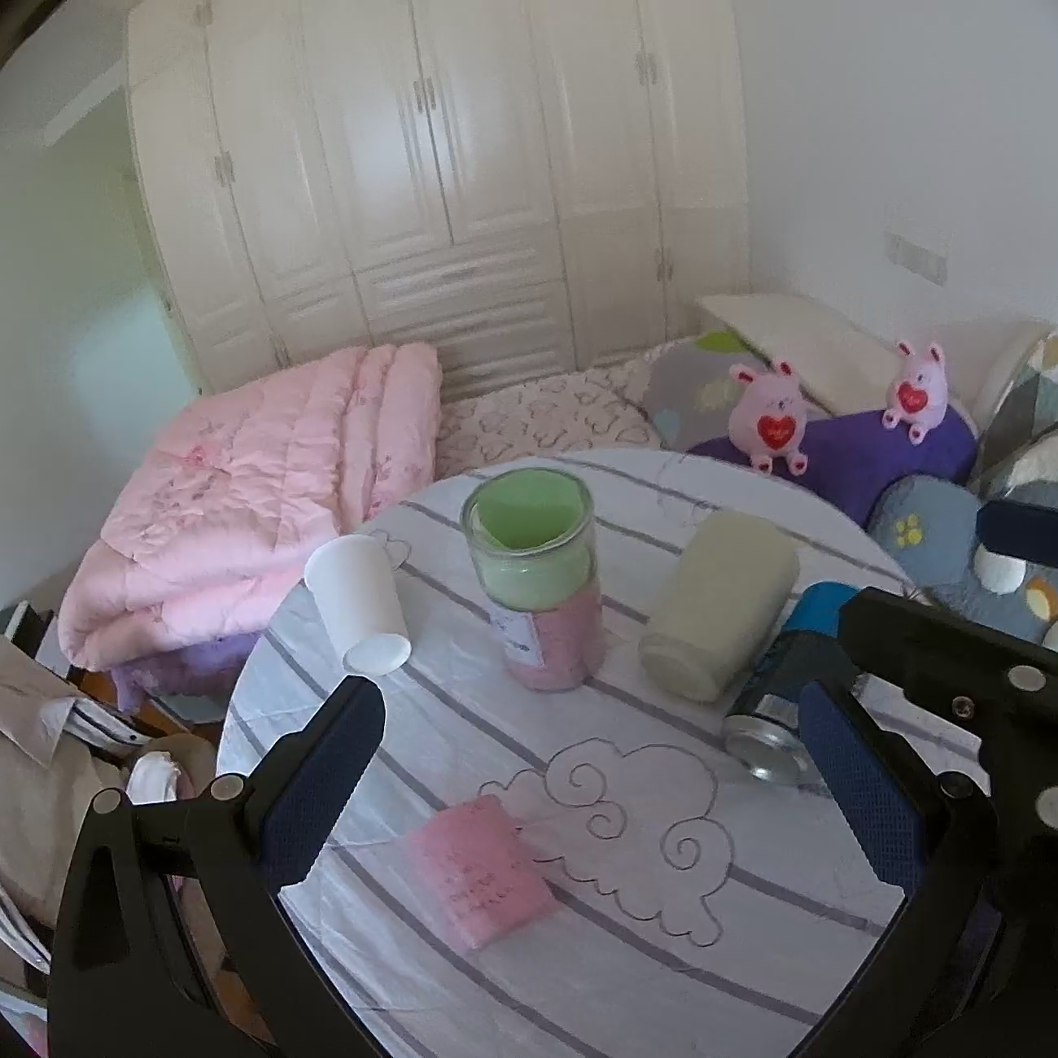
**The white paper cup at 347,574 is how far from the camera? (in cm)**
32.6 centimeters

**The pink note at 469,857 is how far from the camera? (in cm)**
18.9 centimeters

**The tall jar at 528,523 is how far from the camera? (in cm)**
27.1 centimeters

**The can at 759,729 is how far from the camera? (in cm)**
22.6 centimeters

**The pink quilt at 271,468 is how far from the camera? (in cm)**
90.4 centimeters

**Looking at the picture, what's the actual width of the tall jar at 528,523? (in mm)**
61 millimeters

